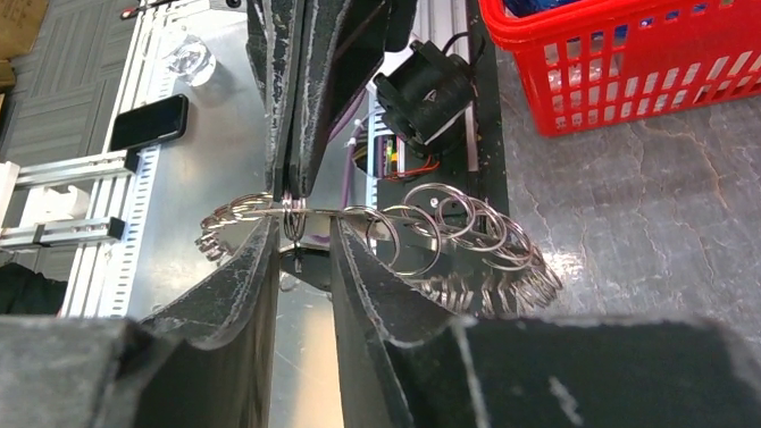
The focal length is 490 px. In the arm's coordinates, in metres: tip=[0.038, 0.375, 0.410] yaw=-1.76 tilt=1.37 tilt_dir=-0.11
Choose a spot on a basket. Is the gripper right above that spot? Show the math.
Basket: pixel (675, 44)
Going straight down, the gripper lands at: (467, 357)
Offset right in the picture: about 0.200 m
Offset up in the picture: about 0.193 m
Picture right, in the arm's axes = (cos(yaw), sin(yaw)) = (cos(-1.76), sin(-1.76)) = (-0.188, -0.982)
Picture up, in the arm's axes = (-sin(yaw), cos(yaw)) = (0.982, -0.188)
Move = offset right * picture right + offset up * picture up = 0.200 * (-0.188, -0.982) + 0.193 * (0.982, -0.188) = (0.152, -0.233) m
Goal = tip + move = (0.038, 0.375) + (0.152, -0.233) = (0.190, 0.142) m
Length of the move = sqrt(0.152^2 + (-0.233)^2) = 0.278 m
Lined up (within 0.02 m)? 0.278 >= 0.02, so no
